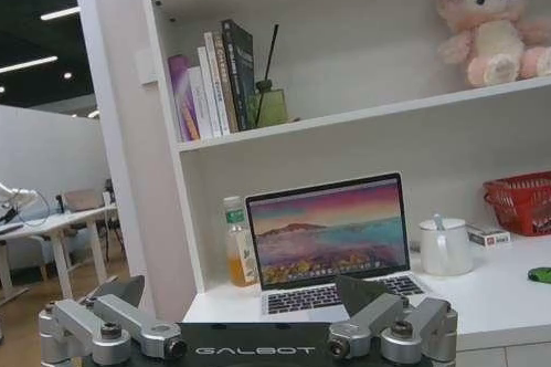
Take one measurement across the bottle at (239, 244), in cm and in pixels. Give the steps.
Real span ≈ 20.0 cm
Opposite edges: (235, 197), (243, 285)
Apparent span = √((243 - 235)² + (285 - 197)²) = 88 px
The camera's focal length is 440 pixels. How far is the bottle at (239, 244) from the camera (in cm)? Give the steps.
Distance from the camera = focal length · real span / apparent span = 440 · 20.0 / 88 = 100.0 cm
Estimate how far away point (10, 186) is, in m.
5.18
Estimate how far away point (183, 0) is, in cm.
100.5
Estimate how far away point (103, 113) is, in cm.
122.9
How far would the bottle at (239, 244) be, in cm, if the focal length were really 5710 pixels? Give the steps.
Distance from the camera = focal length · real span / apparent span = 5710 · 20.0 / 88 = 1297.7 cm
